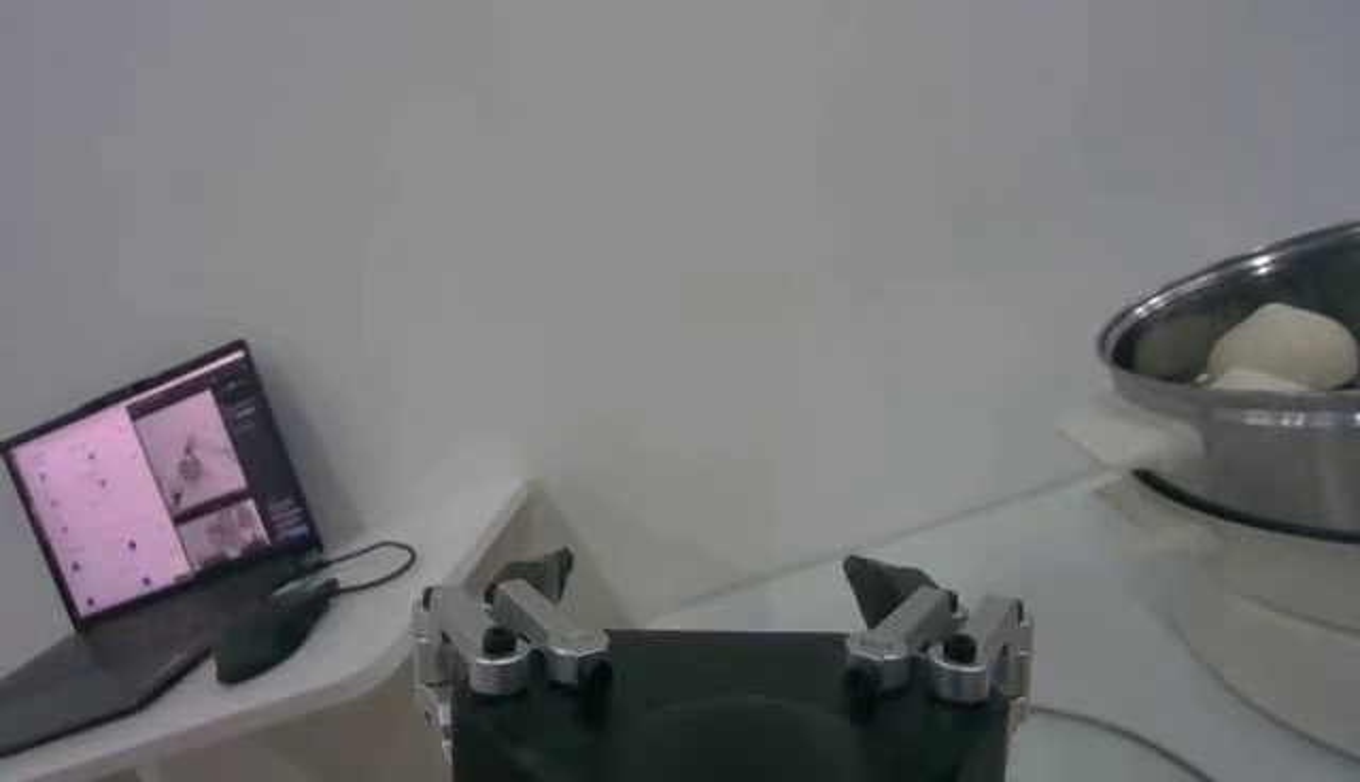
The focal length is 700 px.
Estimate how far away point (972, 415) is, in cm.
70.6
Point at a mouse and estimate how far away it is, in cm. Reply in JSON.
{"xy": [262, 638], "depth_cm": 52.1}
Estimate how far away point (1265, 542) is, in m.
0.34
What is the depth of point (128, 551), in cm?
79.7
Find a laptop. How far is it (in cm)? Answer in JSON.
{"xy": [158, 487], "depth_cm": 77.9}
